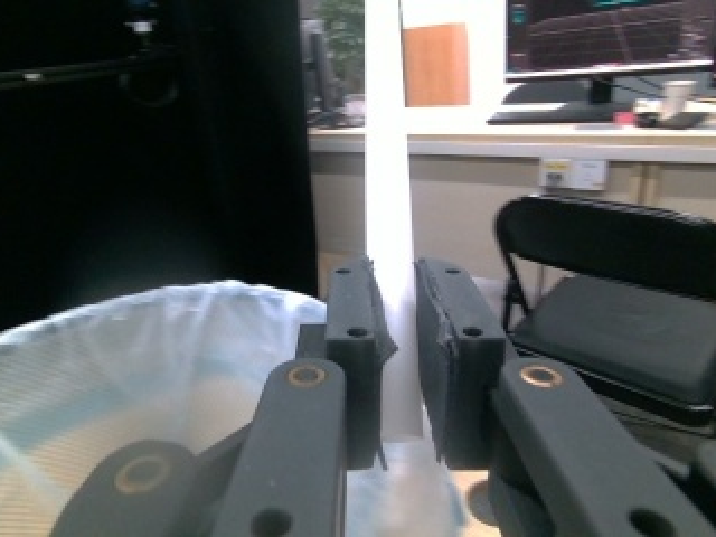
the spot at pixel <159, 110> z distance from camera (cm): 163
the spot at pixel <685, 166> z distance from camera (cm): 127
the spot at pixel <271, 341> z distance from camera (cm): 28
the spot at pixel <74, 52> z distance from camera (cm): 137
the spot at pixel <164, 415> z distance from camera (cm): 30
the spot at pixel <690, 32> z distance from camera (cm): 141
